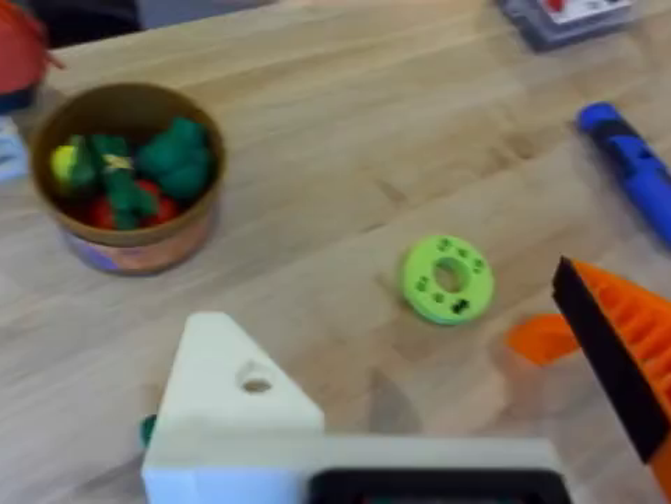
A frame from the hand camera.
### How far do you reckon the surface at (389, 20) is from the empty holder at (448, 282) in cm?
36.0 cm

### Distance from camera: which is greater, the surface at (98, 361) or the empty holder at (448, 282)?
the empty holder at (448, 282)

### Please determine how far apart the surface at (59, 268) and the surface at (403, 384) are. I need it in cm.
30.9 cm

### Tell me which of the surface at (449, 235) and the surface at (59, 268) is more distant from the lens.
the surface at (449, 235)

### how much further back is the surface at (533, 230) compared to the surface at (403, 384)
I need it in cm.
11.2 cm

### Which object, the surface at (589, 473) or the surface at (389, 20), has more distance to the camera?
the surface at (389, 20)

